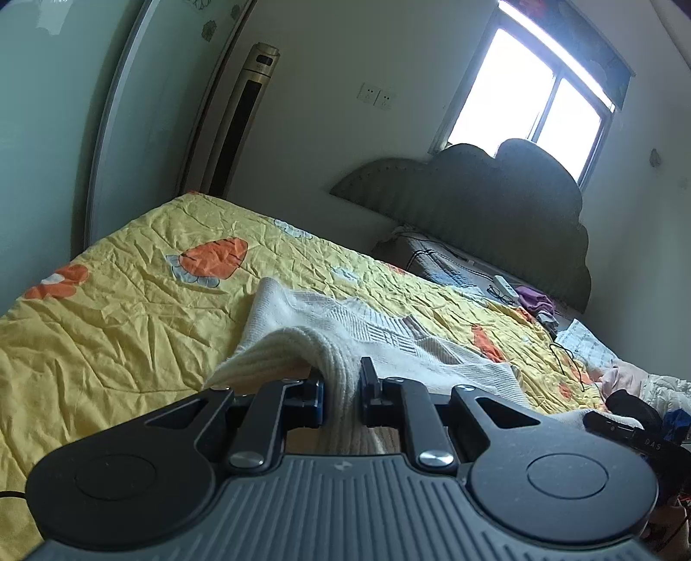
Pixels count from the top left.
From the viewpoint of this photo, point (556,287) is 196 cm away.
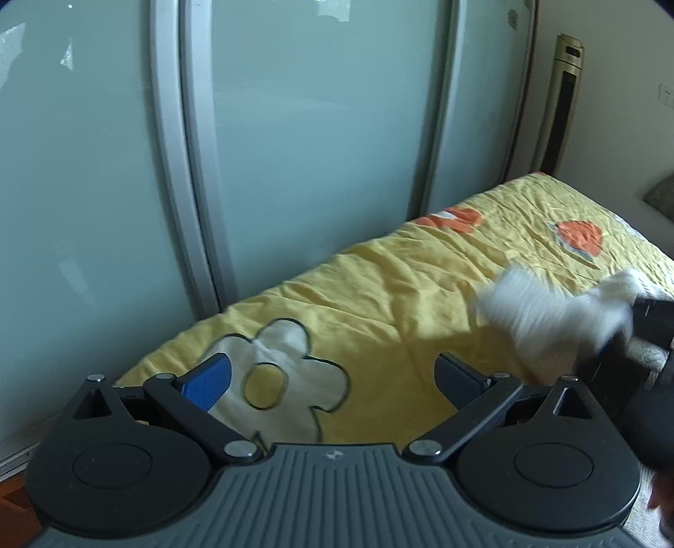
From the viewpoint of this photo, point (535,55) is 97 cm away.
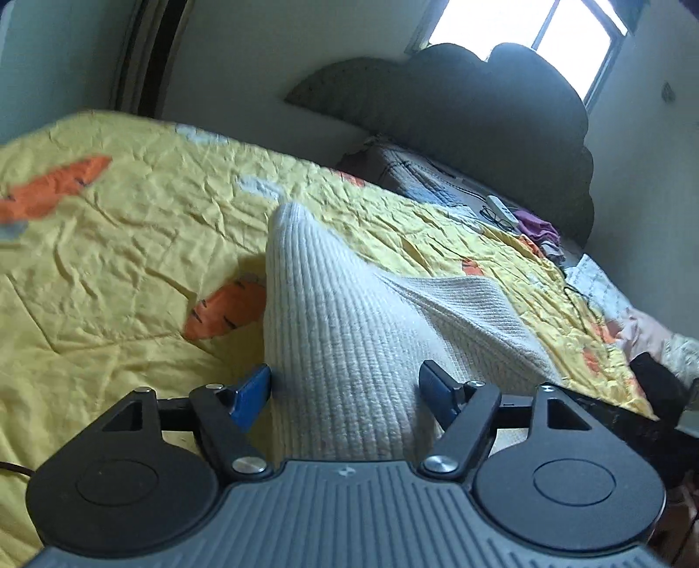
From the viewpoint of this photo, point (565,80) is 115 cm away.
